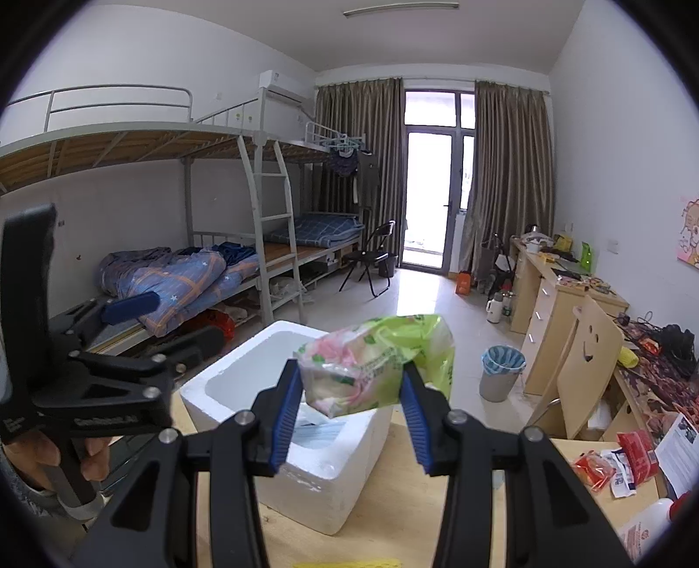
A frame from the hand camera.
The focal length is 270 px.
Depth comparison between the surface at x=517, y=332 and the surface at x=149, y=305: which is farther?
The surface at x=517, y=332.
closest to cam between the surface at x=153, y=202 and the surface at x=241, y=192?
The surface at x=153, y=202.
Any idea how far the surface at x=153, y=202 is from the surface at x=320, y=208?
246 centimeters.
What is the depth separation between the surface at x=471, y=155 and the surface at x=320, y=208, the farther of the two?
93 centimeters.
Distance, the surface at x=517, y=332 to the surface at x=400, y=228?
206 centimeters.
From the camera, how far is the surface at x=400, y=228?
351 centimeters.
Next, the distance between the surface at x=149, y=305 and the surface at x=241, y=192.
297 centimeters.
